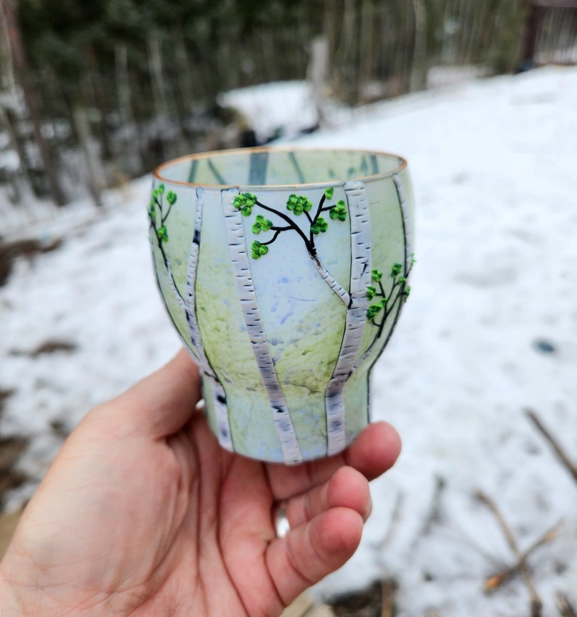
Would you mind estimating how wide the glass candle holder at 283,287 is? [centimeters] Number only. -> 7.6
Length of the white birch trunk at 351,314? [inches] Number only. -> 3.3
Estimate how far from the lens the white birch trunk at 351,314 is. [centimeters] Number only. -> 20.3
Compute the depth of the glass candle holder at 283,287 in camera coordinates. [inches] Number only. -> 7.6
